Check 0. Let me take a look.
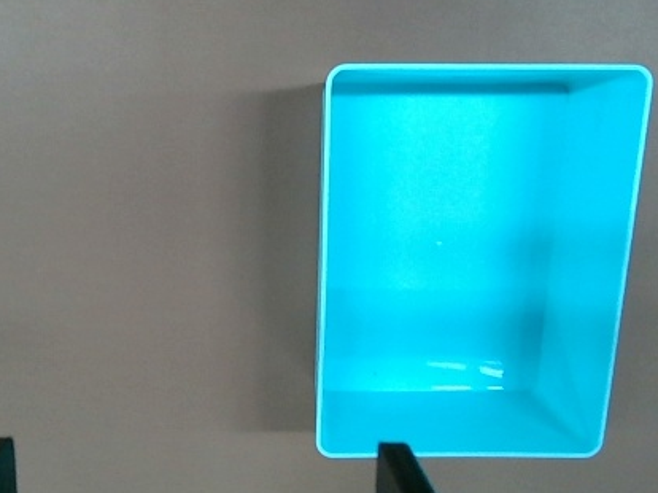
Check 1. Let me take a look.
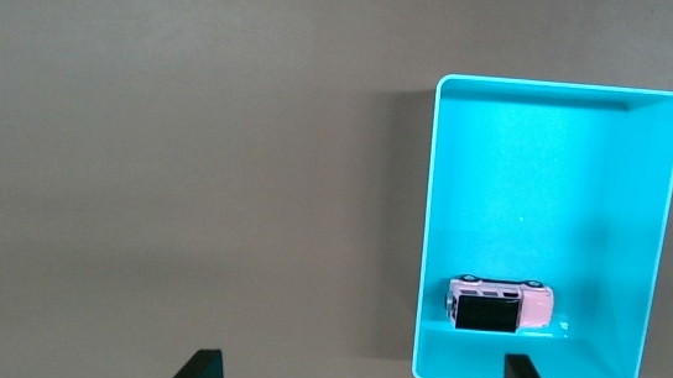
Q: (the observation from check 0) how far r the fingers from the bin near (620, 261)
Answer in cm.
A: 44.7 cm
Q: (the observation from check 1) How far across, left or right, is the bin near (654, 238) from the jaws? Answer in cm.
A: 27.6 cm right
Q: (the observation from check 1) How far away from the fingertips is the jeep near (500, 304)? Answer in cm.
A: 38.9 cm
